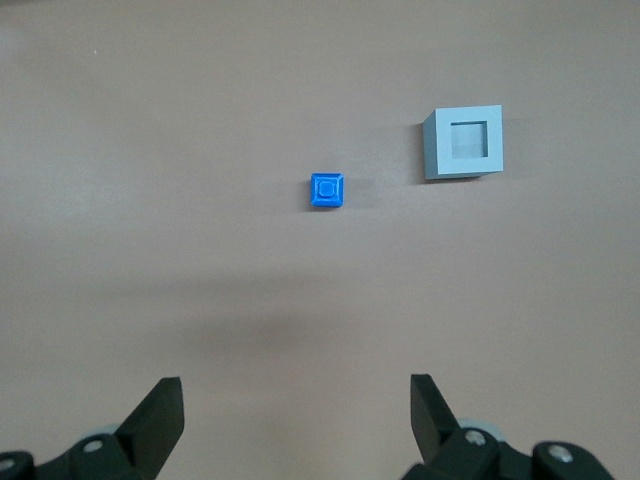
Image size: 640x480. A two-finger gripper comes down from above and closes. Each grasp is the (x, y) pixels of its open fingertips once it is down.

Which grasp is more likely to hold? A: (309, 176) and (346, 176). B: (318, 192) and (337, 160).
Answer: A

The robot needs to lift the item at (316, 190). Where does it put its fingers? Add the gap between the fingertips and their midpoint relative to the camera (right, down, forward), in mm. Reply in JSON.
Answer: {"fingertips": [[305, 190], [349, 190]], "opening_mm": 65, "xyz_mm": [4, -74, 574]}

